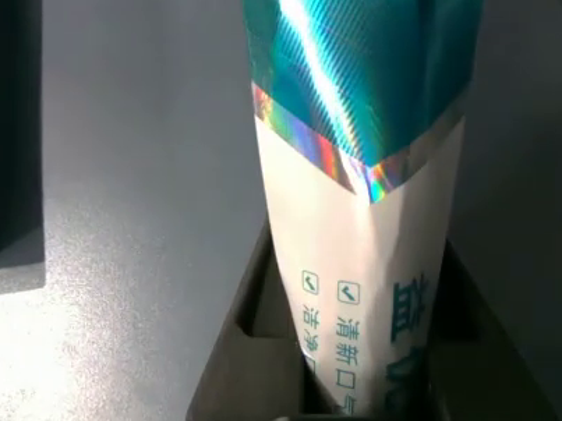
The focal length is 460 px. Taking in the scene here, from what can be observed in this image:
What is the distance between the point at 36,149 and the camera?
0.538ft

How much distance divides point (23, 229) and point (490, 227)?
167mm

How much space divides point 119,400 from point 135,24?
0.465 feet

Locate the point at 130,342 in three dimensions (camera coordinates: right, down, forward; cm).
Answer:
(-4.7, 4.1, 14.4)

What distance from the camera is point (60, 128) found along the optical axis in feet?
0.550

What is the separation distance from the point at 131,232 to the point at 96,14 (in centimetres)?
9.4

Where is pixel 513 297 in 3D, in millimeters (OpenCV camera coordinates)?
(87, 33, 167)

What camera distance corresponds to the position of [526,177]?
0.613ft

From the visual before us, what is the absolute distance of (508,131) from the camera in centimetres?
19.5

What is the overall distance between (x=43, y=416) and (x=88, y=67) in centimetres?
12.1

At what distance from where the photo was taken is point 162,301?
15.0 centimetres

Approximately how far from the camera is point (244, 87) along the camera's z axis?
18.6cm

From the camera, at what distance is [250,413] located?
0.070 meters

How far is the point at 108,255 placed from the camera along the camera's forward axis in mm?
153

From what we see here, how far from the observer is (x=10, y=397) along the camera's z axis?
0.135 metres

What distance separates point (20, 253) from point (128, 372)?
52 mm

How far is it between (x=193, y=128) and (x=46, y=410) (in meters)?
0.103

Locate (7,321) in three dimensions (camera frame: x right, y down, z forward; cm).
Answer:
(-8.2, 3.3, 14.2)

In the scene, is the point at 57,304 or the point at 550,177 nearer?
the point at 57,304
